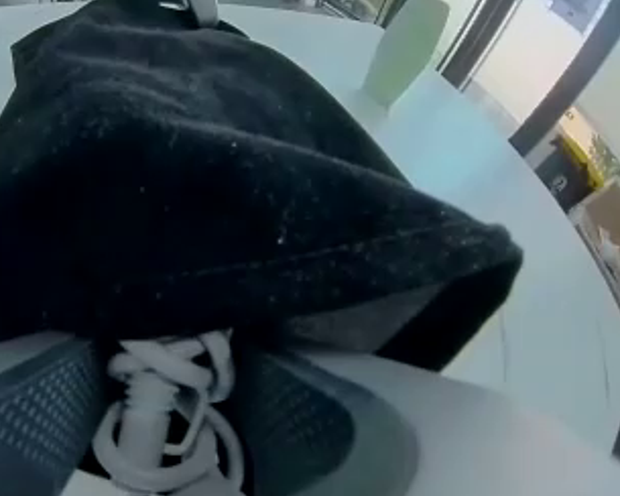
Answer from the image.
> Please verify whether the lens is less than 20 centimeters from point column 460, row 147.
no
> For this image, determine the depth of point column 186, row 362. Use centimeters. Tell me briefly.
Point column 186, row 362 appears at a camera distance of 9.4 centimeters.
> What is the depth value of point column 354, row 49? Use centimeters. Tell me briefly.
The camera sees point column 354, row 49 at a depth of 42.4 centimeters.
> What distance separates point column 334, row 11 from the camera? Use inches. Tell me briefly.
The estimated depth of point column 334, row 11 from the camera is 116.8 inches.
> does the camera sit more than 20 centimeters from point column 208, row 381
no
